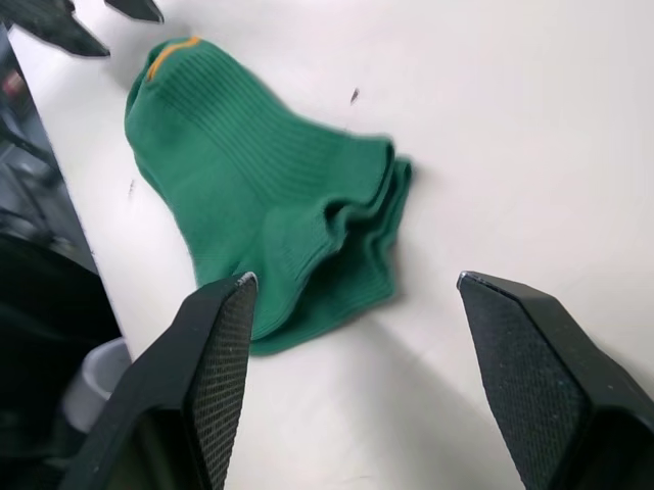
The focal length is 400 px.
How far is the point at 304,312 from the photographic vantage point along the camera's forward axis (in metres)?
0.145

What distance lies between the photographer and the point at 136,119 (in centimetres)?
22.1

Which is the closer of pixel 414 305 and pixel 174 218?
pixel 414 305

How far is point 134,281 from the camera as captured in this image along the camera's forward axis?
0.657ft

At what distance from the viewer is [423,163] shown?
5.86 inches

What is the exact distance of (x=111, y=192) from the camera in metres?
0.246

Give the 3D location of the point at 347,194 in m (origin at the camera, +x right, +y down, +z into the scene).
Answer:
(0.008, -0.018, 0.150)

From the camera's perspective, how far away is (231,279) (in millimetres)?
91

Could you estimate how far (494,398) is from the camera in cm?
8.5

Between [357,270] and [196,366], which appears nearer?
[196,366]

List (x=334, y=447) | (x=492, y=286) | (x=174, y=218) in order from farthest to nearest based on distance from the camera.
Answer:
(x=174, y=218) > (x=334, y=447) > (x=492, y=286)

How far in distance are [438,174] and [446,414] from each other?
0.264 ft

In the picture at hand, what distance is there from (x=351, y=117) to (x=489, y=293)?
114mm

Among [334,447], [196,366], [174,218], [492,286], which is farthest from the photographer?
[174,218]

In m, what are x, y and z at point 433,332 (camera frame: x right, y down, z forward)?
(0.034, 0.028, 0.126)

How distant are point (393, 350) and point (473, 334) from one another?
0.125ft

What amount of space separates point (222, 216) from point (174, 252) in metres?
0.034

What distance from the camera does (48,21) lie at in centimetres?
25.2

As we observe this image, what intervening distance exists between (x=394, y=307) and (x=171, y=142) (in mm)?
159

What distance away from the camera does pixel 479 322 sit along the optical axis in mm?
93

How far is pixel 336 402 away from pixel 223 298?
73mm

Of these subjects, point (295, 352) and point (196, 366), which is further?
point (295, 352)

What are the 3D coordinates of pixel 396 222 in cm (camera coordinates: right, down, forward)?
(2.5, -0.8, 14.3)
